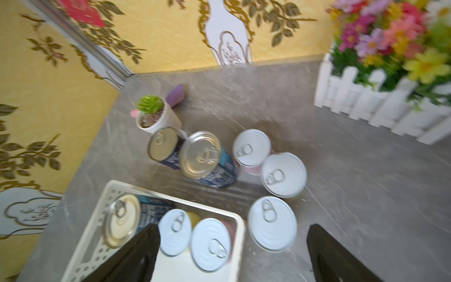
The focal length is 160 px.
you're the gripper. is the yellow can seen at (272,223) less than 50 centimetres from your fingertips? Reply YES or NO.
YES.

Relative to the gripper, how far over to the left or right is the partly hidden small can seen at (284,174)? Round it.
About 9 centimetres right.

What advance is still needed to bring the fingertips level with the partly hidden small can seen at (284,174)? Round it.
16 centimetres ahead.

